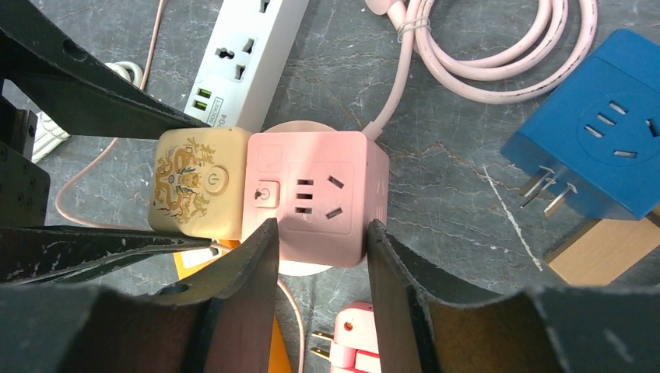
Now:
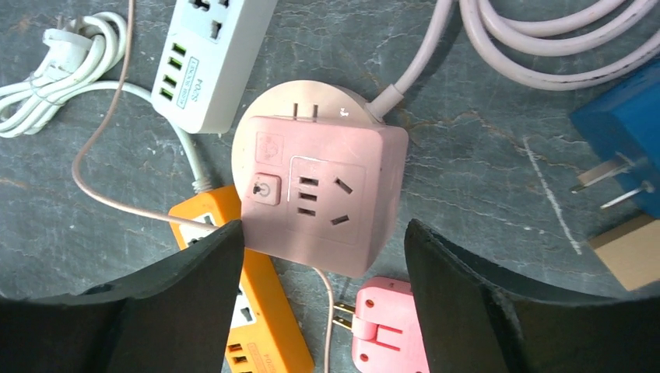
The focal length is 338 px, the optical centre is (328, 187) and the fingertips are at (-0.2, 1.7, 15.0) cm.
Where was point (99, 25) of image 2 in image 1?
[117, 70]
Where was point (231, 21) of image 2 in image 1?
[254, 63]
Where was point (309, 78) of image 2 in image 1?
[300, 118]
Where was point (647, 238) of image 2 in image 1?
[590, 244]
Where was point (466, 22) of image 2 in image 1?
[427, 64]
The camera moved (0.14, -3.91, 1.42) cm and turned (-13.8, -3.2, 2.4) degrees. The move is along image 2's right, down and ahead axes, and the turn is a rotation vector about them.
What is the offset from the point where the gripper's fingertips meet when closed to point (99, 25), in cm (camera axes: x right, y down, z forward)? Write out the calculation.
Match in image 1: (117, 70)
Lens distortion: small
With the camera's turn undone = (117, 70) rotated by (13.8, 3.2, -2.4) degrees = (113, -15)
Disparity in y = -15 − 25 = -40 px
Pixels from centre = -15 − 187 = -202 px
Depth = (focal length × move down − pixels from centre × move ahead) / disparity = (338 × (-3.91) − (-202) × 1.42) / (-40) = (-1321.58 − (-286.84)) / (-40) = -1034.74 / (-40) = 25.9 cm
Right of the camera ≈ -17.8 cm
Down from the camera ≈ -12.6 cm
From the fingertips = (right, down, depth) − fingertips = (-17.8, -12.6, 25.9) − (-0.2, 1.7, 15.0) = (-17.6, -14.3, 10.9) cm
Between the fingers? no
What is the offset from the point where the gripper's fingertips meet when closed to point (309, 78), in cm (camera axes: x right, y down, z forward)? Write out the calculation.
Match in image 1: (300, 118)
Lens distortion: small
With the camera's turn undone = (300, 118) rotated by (13.8, 3.2, -2.4) degrees = (313, 28)
Disparity in y = 28 − 78 = -50 px
Pixels from centre = 28 − 187 = -159 px
Depth = (focal length × move down − pixels from centre × move ahead) / disparity = (338 × (-3.91) − (-159) × 1.42) / (-50) = (-1321.58 − (-225.78)) / (-50) = -1095.8 / (-50) = 21.9 cm
Right of the camera = (x − centre x) × depth / focal length = (309 − 328) × 21.9 / 338 = -1.2 cm
Down from the camera = (y − centre y) × depth / focal length = (78 − 187) × 21.9 / 338 = -7.1 cm
From the fingertips = (right, down, depth) − fingertips = (-1.2, -7.1, 21.9) − (-0.2, 1.7, 15.0) = (-1.0, -8.8, 6.9) cm
Between the fingers? no
